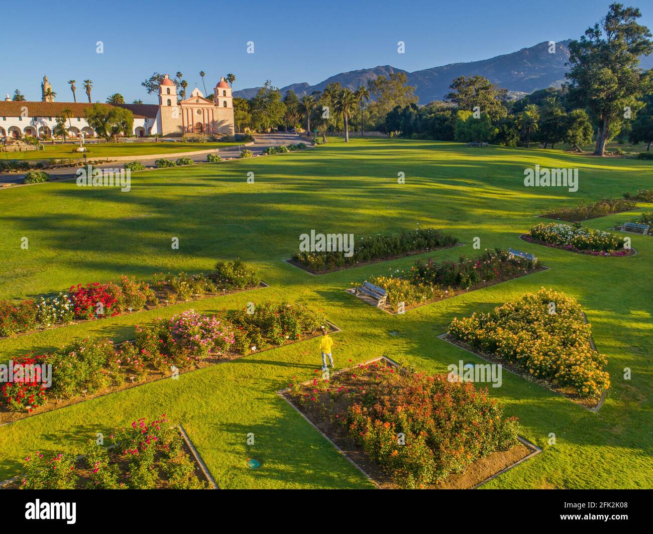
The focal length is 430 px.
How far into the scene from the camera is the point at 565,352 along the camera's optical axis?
11062 millimetres

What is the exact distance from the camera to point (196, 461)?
8.06 meters

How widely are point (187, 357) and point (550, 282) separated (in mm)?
14142

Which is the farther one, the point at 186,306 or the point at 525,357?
the point at 186,306

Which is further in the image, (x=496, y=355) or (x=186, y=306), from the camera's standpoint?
(x=186, y=306)

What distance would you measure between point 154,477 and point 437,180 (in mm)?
36742

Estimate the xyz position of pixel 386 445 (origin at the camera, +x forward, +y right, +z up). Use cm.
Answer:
(780, 109, -327)

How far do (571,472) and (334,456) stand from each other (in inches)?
171

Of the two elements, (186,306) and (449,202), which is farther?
(449,202)

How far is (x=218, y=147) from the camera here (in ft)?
250

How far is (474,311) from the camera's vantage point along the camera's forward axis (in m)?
14.6

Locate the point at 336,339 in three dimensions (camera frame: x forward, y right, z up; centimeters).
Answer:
(1283, 29, -218)

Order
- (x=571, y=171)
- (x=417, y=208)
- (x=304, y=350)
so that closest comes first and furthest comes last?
(x=304, y=350)
(x=417, y=208)
(x=571, y=171)

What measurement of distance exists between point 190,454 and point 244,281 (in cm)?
878

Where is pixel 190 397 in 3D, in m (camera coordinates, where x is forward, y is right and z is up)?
(10.11, -3.22, -3.08)

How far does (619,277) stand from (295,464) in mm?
16333

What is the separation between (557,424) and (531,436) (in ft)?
2.72

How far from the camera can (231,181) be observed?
38531 mm

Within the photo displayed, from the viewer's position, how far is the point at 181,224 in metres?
25.3

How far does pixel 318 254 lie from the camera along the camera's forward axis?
62.3 feet

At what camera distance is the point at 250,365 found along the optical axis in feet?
37.8

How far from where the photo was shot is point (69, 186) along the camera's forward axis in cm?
3597

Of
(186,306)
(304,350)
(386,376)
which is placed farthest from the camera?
(186,306)
